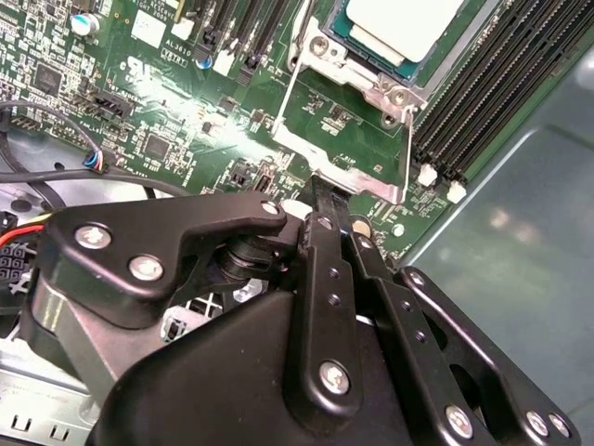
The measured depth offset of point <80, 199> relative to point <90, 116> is 4.0 cm.
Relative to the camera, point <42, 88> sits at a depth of 18.0 cm.
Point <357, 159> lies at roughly 20.3 cm from the camera.
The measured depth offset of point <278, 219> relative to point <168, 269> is 4.0 cm.
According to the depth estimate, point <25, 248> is 20.5 cm from the camera.
